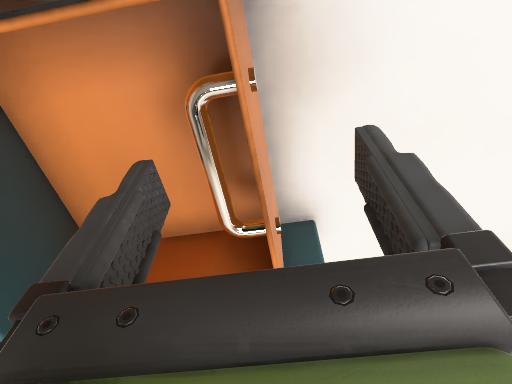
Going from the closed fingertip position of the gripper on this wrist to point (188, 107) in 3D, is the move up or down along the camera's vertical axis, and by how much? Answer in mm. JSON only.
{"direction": "up", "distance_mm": 33}

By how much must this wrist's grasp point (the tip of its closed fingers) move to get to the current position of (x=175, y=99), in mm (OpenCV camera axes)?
(-56, -54, 67)

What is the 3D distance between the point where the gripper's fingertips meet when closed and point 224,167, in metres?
0.10

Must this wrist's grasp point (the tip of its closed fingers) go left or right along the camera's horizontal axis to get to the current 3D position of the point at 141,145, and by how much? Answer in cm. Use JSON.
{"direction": "left", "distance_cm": 8.8}

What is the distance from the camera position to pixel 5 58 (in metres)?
0.21

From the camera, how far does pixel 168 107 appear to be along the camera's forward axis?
22.4 centimetres

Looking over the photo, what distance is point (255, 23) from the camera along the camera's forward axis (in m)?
0.20

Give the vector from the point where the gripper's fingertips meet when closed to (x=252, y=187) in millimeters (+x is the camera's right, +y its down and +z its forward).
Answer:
(-3, 8, 109)

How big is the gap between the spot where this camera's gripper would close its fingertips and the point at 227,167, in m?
0.10

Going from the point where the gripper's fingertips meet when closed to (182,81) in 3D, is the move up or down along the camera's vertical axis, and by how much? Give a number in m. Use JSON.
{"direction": "up", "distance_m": 0.064}

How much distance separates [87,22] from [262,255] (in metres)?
0.20

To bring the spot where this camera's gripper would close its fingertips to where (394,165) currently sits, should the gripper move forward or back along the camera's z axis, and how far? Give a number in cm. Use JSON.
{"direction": "back", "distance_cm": 4.5}

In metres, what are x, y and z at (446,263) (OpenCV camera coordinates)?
(0.037, 0.014, 0.061)

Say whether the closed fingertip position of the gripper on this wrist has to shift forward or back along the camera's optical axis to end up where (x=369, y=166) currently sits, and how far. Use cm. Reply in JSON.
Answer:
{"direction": "back", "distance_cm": 3.8}

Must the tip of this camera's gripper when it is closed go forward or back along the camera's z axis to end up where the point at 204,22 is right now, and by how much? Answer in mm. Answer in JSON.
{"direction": "forward", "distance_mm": 40}

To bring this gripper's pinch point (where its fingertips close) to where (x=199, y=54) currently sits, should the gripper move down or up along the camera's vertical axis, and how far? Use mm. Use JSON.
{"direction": "up", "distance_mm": 78}

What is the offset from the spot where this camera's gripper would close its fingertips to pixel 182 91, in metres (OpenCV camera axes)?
(-0.051, -0.058, 0.064)

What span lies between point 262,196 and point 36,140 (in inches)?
7.74

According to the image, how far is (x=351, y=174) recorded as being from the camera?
0.27m

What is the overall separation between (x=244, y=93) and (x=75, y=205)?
22.1 centimetres
